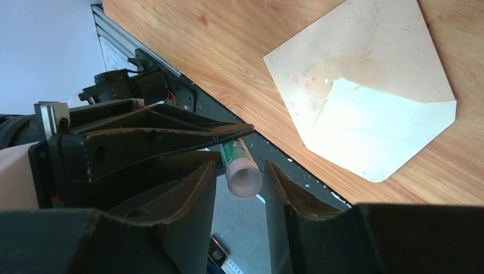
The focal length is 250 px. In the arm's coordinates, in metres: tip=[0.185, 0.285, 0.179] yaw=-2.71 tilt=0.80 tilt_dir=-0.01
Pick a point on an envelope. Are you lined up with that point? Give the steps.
Envelope: pixel (357, 69)
Spot straight below the gripper: (346, 88)
Error right in the picture ≈ 0.006 m
Error up in the picture ≈ 0.021 m
Picture right, in the arm's axes = (cos(yaw), sin(yaw)) = (cos(-2.71), sin(-2.71)) = (-0.908, -0.418)
Picture up, in the arm's axes = (-sin(yaw), cos(yaw)) = (0.418, -0.908)
Move = error right * picture right + error up * picture up = 0.006 * (-0.908, -0.418) + 0.021 * (0.418, -0.908) = (0.003, -0.022) m
Target = tip + move = (0.185, 0.285) + (0.003, -0.022) = (0.188, 0.263) m
Length of the move = sqrt(0.003^2 + (-0.022)^2) = 0.022 m
Lined up (within 0.02 m)? 0.022 >= 0.02, so no
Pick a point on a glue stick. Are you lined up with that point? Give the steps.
Glue stick: pixel (242, 172)
Spot straight below the gripper: (346, 88)
Error right in the picture ≈ 0.016 m (measured parallel to the ground, though from here the point appears left of the landing spot)
Error up in the picture ≈ 0.007 m (measured parallel to the ground, though from here the point appears below the landing spot)
Picture right, in the arm's axes = (cos(yaw), sin(yaw)) = (cos(-2.71), sin(-2.71)) = (-0.908, -0.418)
Picture up, in the arm's axes = (-sin(yaw), cos(yaw)) = (0.418, -0.908)
Move = error right * picture right + error up * picture up = 0.016 * (-0.908, -0.418) + 0.007 * (0.418, -0.908) = (-0.012, -0.013) m
Target = tip + move = (0.185, 0.285) + (-0.012, -0.013) = (0.173, 0.272) m
Length of the move = sqrt((-0.012)^2 + (-0.013)^2) = 0.018 m
Lined up (within 0.02 m)? 0.018 < 0.02, so yes
